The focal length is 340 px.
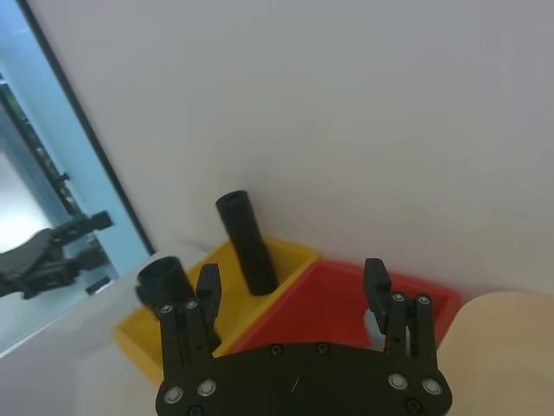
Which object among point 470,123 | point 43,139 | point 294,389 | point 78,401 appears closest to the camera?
point 294,389

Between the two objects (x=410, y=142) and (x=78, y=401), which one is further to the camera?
(x=78, y=401)

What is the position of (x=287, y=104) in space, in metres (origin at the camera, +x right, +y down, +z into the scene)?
(0.010, -0.115, 0.377)

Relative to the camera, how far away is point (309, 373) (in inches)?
4.18

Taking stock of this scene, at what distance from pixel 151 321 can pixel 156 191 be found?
1.122ft

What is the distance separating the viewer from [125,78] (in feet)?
1.890

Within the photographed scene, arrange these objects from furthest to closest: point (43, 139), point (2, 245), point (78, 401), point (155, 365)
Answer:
point (2, 245) > point (43, 139) > point (78, 401) > point (155, 365)

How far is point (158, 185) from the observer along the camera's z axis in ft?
2.294

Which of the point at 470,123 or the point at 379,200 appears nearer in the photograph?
the point at 470,123

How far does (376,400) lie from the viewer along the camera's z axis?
97mm

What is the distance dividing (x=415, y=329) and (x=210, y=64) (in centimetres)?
39.3

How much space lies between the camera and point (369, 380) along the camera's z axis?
0.336 ft

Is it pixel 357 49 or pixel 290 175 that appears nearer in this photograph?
pixel 357 49

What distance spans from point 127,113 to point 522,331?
26.18 inches

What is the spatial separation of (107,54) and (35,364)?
51.3cm

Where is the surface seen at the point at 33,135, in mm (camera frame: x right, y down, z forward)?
(-1060, -313, 1454)

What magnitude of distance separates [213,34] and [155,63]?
0.487ft

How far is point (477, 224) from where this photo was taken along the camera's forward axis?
30.7cm

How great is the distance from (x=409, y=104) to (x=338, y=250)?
21.7cm

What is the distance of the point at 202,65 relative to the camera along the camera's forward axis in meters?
0.434

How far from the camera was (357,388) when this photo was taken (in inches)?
3.96

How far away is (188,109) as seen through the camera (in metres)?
0.501

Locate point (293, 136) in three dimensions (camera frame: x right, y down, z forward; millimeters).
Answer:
(17, -83, 397)
